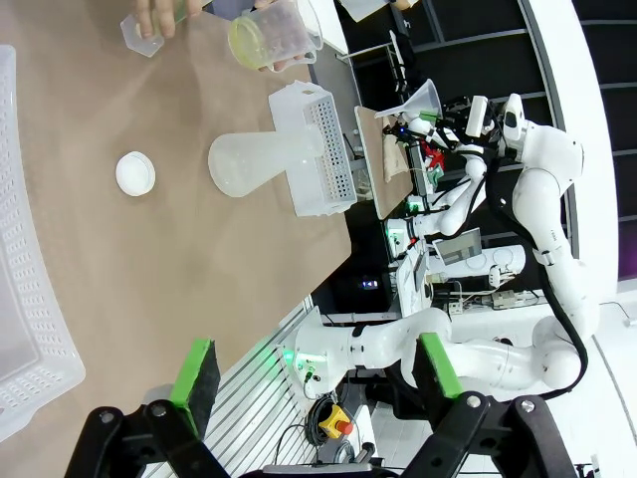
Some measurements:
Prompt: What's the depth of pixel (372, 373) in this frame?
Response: 315.3 cm.

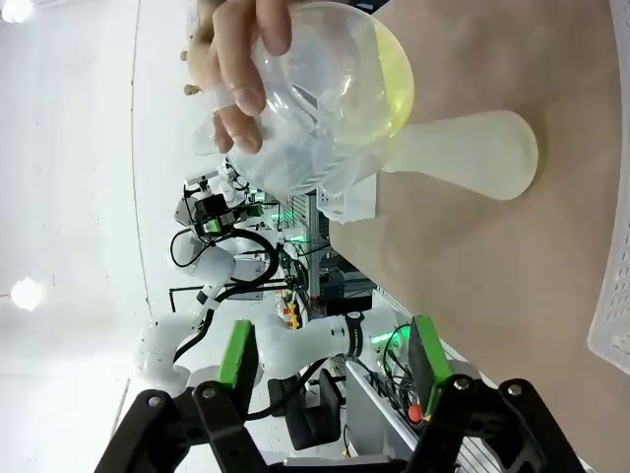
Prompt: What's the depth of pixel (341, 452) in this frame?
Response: 236.6 cm.

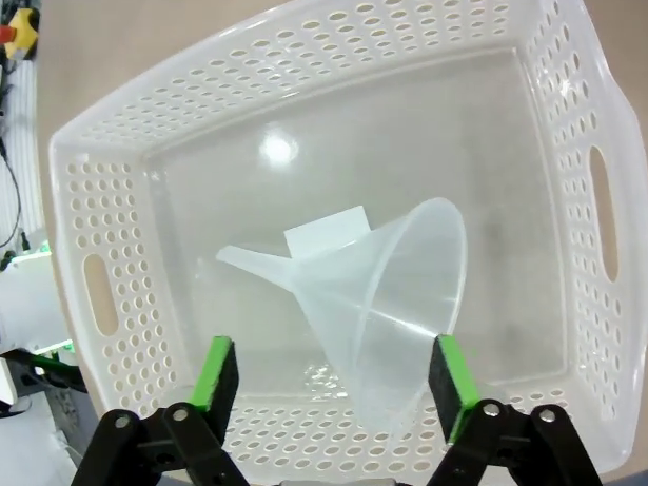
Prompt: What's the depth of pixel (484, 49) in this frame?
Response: 17.7 cm.

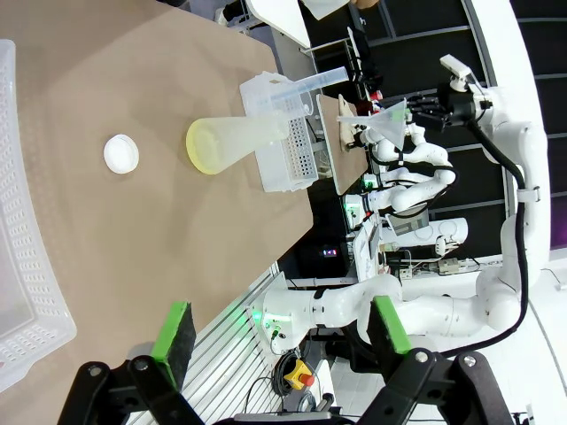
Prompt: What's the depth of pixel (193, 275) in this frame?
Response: 50.3 cm.

